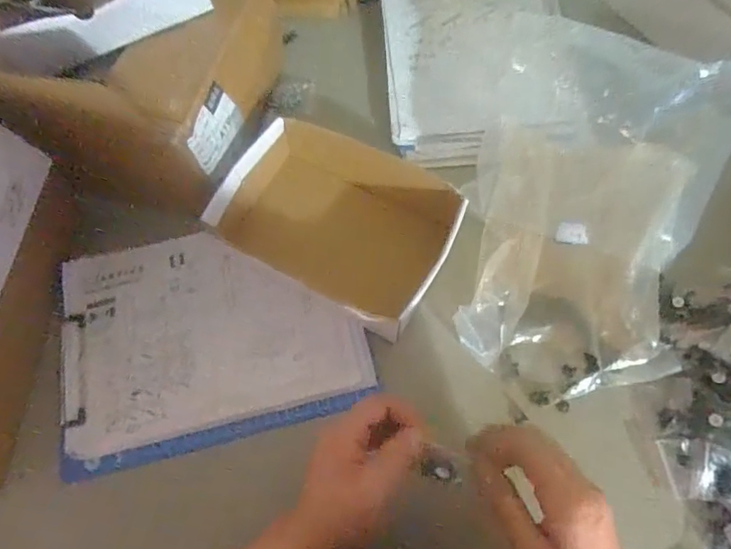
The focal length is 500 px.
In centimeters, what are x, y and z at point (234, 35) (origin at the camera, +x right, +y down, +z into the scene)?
(-13.7, -25.1, 51.6)

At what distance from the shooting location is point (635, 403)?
1.564ft

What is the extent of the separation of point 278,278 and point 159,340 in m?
0.137

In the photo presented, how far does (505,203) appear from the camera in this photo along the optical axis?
516 millimetres

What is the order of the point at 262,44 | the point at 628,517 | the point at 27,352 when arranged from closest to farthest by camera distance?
the point at 628,517, the point at 27,352, the point at 262,44

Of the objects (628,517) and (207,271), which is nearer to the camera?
(628,517)

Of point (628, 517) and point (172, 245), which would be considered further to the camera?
point (172, 245)

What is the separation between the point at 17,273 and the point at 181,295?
0.155 meters

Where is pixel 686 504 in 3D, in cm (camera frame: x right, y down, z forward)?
(27.9, 19.9, 44.4)

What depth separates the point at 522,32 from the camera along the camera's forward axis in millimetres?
548

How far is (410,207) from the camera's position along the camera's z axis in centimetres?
52.7

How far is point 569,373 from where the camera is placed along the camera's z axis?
1.596ft

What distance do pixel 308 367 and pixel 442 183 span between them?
0.234 meters

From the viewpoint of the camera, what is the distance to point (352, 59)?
2.236 ft

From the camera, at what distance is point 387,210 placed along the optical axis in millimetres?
536

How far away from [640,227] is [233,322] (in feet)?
1.329

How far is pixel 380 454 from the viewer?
0.366 metres

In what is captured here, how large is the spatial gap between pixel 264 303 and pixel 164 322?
0.107 meters

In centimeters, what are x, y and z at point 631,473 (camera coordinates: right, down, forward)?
(24.2, 18.1, 46.3)

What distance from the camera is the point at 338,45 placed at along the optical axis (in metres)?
0.675

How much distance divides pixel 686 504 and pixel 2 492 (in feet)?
2.077

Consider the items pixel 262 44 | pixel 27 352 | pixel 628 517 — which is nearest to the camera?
pixel 628 517

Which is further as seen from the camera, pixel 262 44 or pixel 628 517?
pixel 262 44
